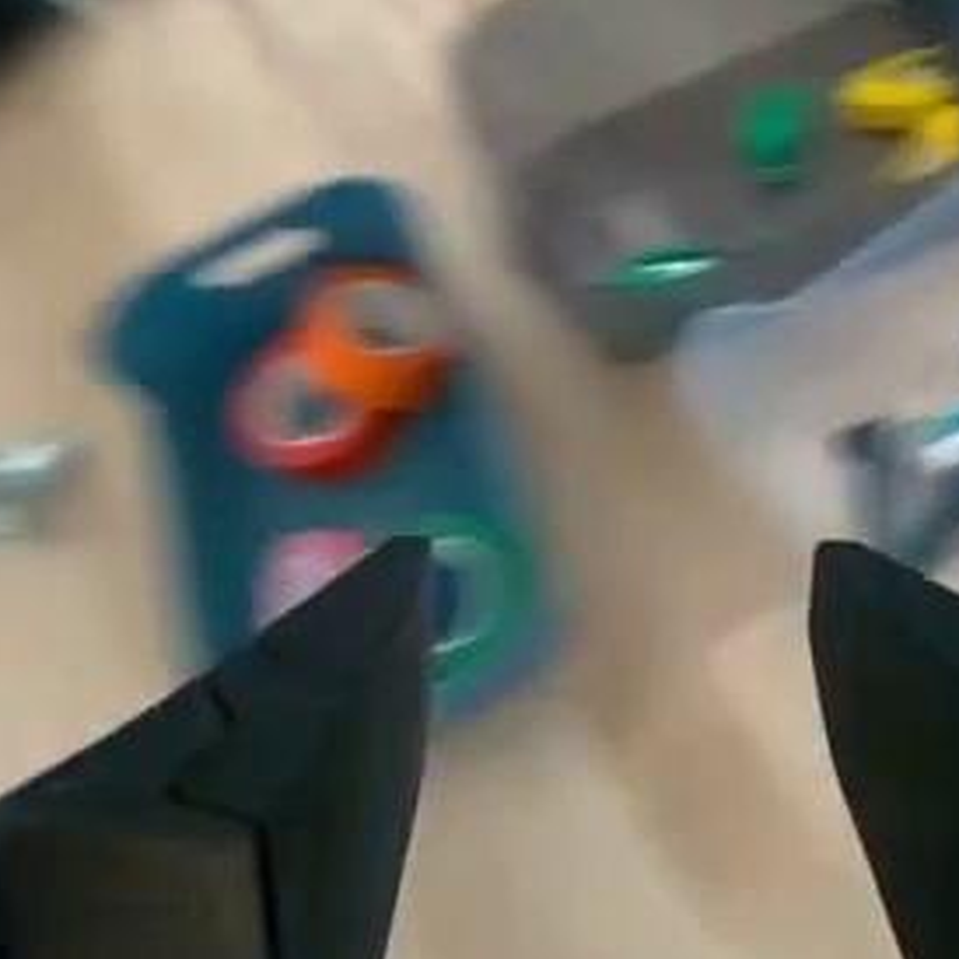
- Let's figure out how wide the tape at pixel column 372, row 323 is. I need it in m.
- I'd estimate 0.058 m.
